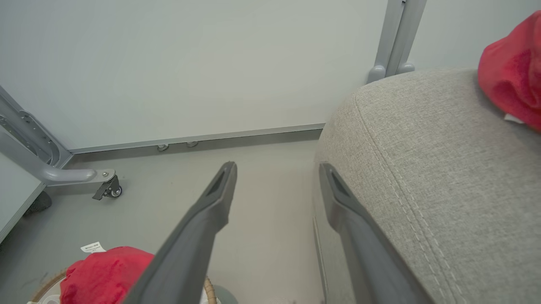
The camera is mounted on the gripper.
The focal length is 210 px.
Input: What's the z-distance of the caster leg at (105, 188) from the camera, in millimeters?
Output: 564 millimeters, roughly.
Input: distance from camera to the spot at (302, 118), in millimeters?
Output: 607 millimeters from the camera.
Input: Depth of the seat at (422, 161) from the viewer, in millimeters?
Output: Somewhere near 158 millimeters.
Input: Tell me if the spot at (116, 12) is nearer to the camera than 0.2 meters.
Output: nope
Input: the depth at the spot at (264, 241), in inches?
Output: I'd say 18.4 inches.
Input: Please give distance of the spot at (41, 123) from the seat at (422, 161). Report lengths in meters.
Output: About 0.912 meters, straight-line.
